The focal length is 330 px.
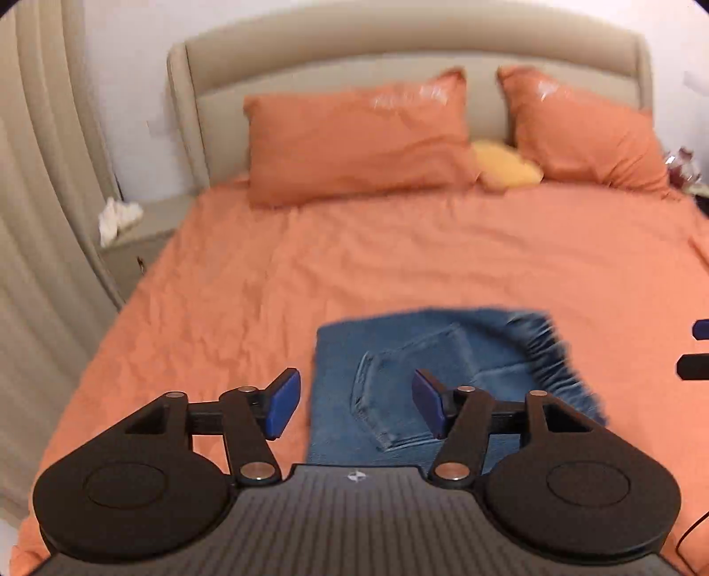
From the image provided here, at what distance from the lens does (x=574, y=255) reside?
0.557 m

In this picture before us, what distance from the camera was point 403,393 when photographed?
335 millimetres

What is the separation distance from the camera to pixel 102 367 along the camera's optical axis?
458 mm

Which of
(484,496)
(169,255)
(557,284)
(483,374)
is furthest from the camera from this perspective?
(169,255)

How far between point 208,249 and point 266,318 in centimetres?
34.3

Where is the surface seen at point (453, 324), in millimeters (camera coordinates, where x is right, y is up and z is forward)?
(118, -34, 378)

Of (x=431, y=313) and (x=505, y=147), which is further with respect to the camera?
(x=505, y=147)

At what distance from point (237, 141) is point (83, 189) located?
683 mm

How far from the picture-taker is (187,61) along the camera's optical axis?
85.3 cm

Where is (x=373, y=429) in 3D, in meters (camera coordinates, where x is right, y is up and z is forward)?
(0.019, -0.136, 0.315)

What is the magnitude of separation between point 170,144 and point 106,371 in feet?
3.499

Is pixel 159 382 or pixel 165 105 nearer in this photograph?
pixel 159 382

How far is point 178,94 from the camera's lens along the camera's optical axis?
904 millimetres

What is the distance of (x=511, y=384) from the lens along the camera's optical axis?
316mm

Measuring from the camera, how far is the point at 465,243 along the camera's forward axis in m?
0.632

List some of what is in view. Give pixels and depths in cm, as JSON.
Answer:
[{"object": "small yellow cushion", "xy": [510, 166], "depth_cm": 82.5}, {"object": "beige nightstand", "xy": [138, 239], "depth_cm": 99.6}, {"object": "crumpled white cloth", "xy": [118, 217], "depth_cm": 104.3}, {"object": "beige padded headboard", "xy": [399, 49], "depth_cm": 86.3}, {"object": "wide bed", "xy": [399, 266], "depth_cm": 59.8}]

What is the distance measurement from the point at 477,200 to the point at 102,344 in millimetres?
920

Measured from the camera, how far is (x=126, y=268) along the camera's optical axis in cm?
105.2
